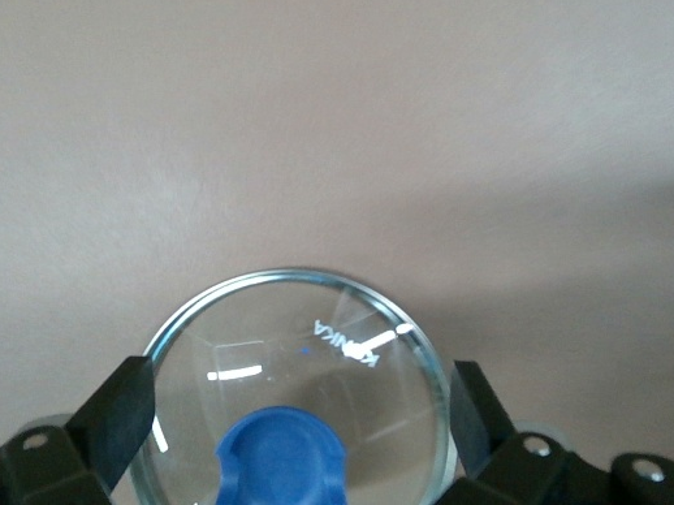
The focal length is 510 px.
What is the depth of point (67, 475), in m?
0.091
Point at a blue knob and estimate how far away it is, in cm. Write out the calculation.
Pixel: (283, 457)
Edges: (216, 455), (345, 455)
Apparent size = 345 − 216 = 129 px
Actual size ≈ 5.5 cm
Distance = focal length × actual size ÷ apparent size = 510 × 5.5 ÷ 129 = 21.7 cm
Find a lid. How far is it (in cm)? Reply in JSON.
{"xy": [305, 350], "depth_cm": 26.6}
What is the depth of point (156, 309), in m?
0.268
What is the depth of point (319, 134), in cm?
26.9
